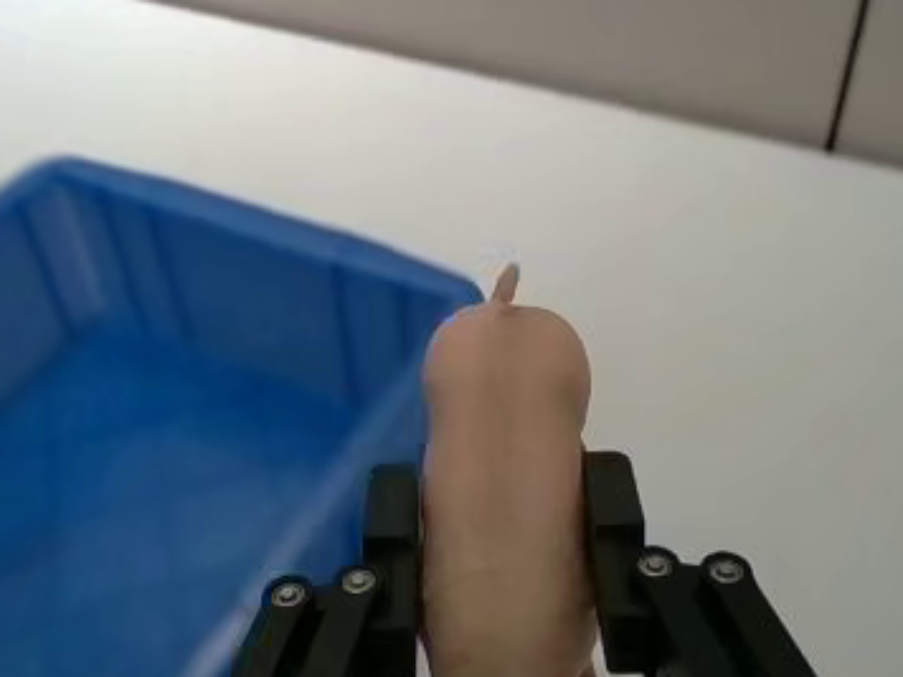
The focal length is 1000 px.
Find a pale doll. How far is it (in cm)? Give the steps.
Position in the image: (511, 391)
Edge pixels: (425, 485), (582, 481)
Span in pixels = √((582 − 425)² + (485 − 481)²) = 157 px
Actual span ≈ 2.6 cm
Distance from the camera = focal length × actual span ÷ span in pixels = 1000 × 2.6 ÷ 157 = 16.6 cm
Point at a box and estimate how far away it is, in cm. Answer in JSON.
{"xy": [171, 193], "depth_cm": 34.0}
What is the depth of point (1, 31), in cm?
58.8
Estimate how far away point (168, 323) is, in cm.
37.6
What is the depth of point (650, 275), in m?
0.411
